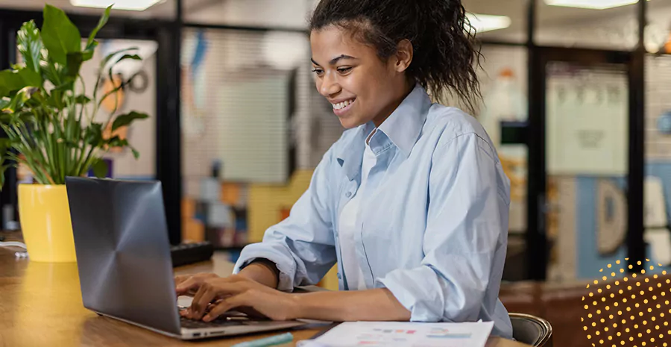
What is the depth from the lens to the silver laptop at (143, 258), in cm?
114.5
